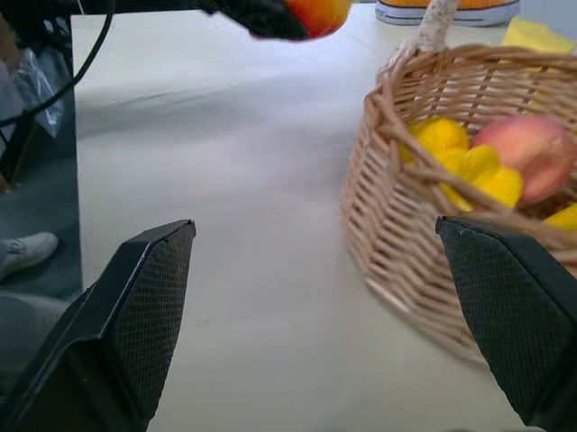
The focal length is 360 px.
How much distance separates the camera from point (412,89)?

around 9.5 in

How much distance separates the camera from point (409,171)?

around 6.1 in

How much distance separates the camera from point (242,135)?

around 13.0 in

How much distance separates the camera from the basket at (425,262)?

around 6.6 in

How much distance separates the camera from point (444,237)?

around 4.0 in

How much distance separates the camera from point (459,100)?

around 10.6 in

